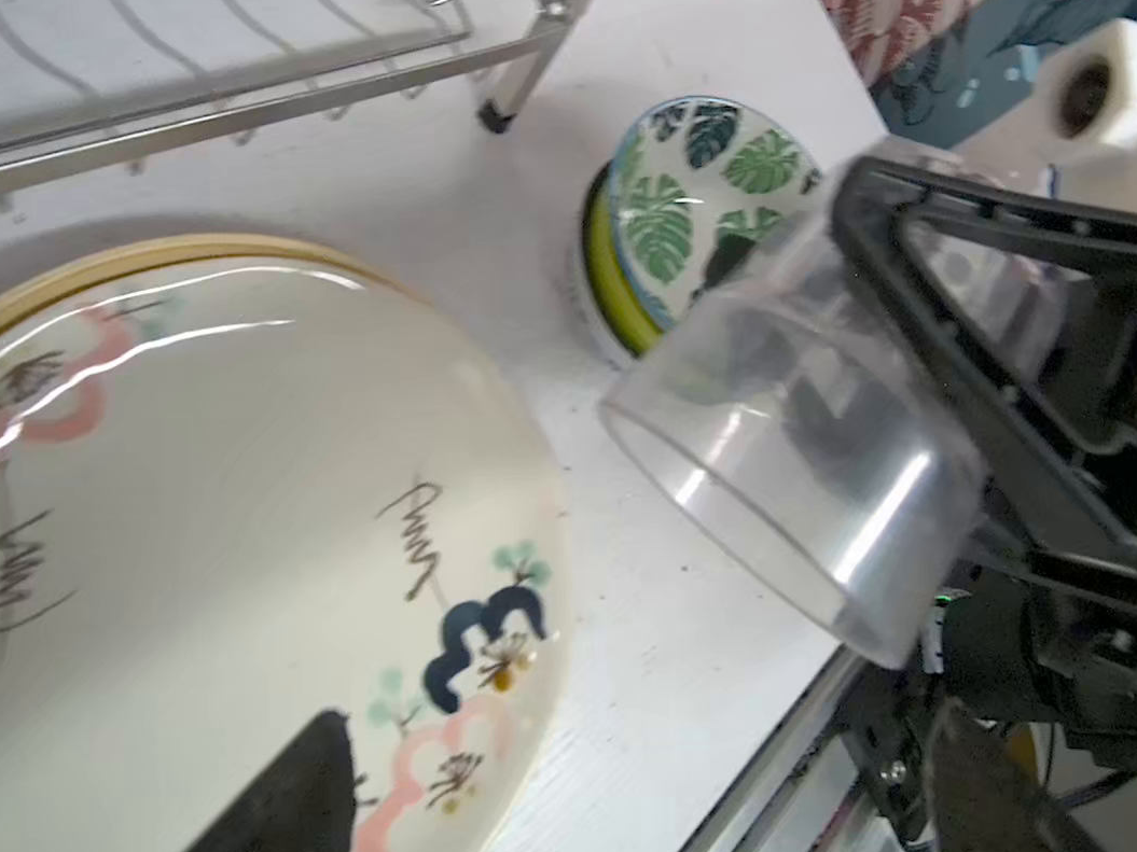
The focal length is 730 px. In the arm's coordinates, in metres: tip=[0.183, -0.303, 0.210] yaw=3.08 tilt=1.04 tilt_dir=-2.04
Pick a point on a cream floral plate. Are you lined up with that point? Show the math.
Cream floral plate: pixel (143, 546)
Where the gripper would land if it went straight down: (290, 720)
Gap right in the picture ≈ -0.054 m
Gap up in the picture ≈ 0.044 m
Picture right, in the arm's axes = (cos(yaw), sin(yaw)) = (cos(3.08), sin(3.08)) = (-0.998, 0.062)
Picture up, in the arm's axes = (-sin(yaw), cos(yaw)) = (-0.062, -0.998)
Move = gap right · picture right + gap up · picture up = -0.054 · (-0.998, 0.062) + 0.044 · (-0.062, -0.998) = (0.051, -0.047) m
Target = tip + move = (0.183, -0.303) + (0.051, -0.047) = (0.234, -0.350) m
Distance to move = √(0.051² + (-0.047)²) = 0.069 m
Lined up (within 0.02 m)? 0.069 ≥ 0.02, so no
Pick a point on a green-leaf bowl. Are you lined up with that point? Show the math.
Green-leaf bowl: pixel (709, 175)
Where the gripper would land if it went straight down: (290, 720)
Gap right in the picture ≈ 0.136 m
Gap up in the picture ≈ 0.221 m
Picture right, in the arm's axes = (cos(yaw), sin(yaw)) = (cos(3.08), sin(3.08)) = (-0.998, 0.062)
Picture up, in the arm's axes = (-sin(yaw), cos(yaw)) = (-0.062, -0.998)
Move = gap right · picture right + gap up · picture up = 0.136 · (-0.998, 0.062) + 0.221 · (-0.062, -0.998) = (-0.149, -0.212) m
Target = tip + move = (0.183, -0.303) + (-0.149, -0.212) = (0.034, -0.515) m
Distance to move = √((-0.149)² + (-0.212)²) = 0.259 m
Lined up (within 0.02 m)? 0.259 ≥ 0.02, so no
